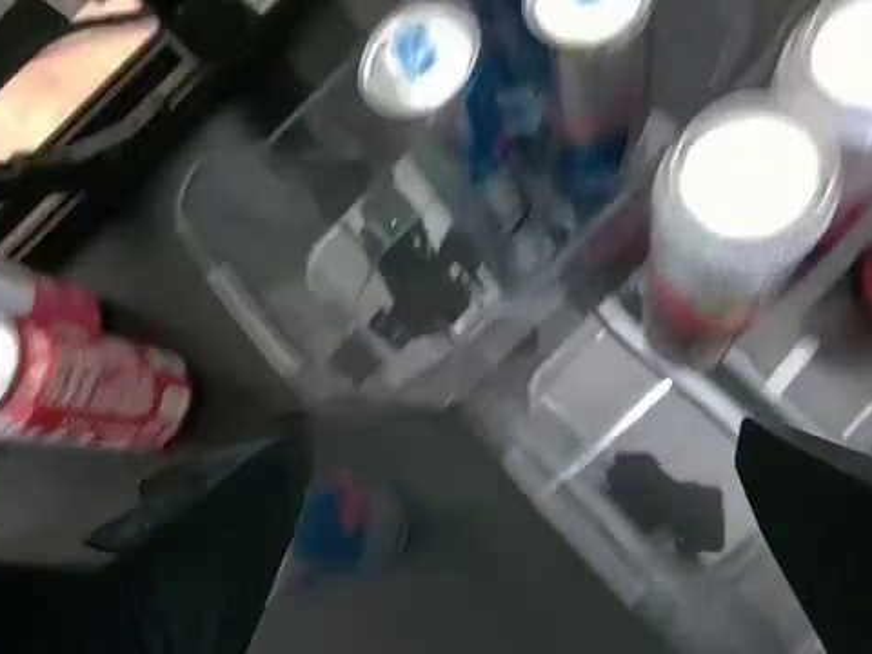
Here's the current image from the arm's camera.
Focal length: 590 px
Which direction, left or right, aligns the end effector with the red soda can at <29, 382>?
left

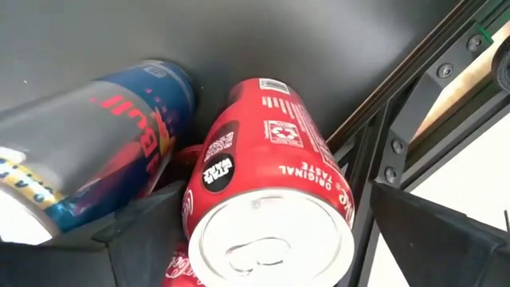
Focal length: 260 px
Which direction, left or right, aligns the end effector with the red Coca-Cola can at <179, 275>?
left

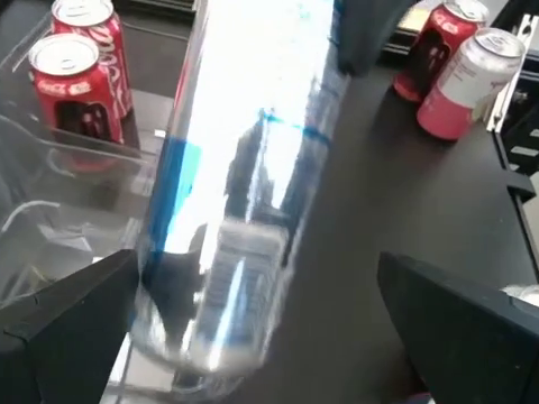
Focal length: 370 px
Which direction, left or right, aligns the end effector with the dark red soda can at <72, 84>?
left

